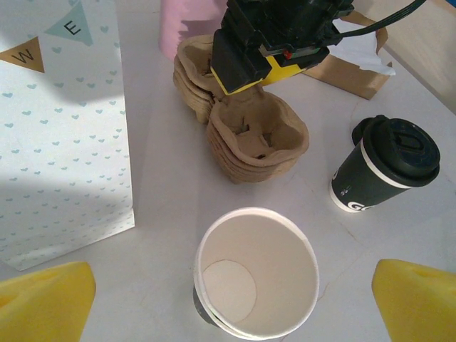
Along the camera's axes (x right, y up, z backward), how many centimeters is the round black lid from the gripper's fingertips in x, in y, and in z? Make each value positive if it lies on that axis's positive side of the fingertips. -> (17.9, 6.1, -20.2)
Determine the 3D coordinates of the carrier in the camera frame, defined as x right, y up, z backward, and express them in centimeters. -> (2.8, 4.7, -37.4)
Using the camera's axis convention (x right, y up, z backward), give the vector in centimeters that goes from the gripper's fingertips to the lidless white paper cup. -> (2.7, -7.0, -18.8)
